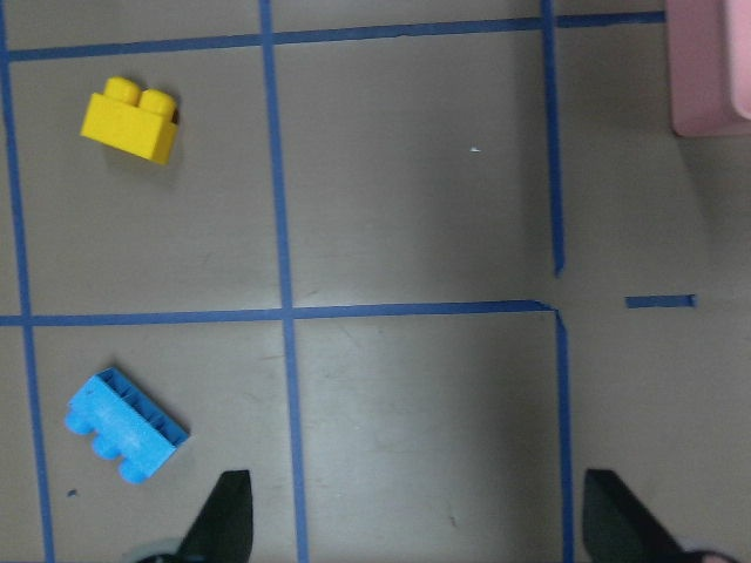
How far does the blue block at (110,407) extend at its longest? Roughly 9.5 centimetres.
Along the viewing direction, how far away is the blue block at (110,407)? Roughly 46.7 centimetres.
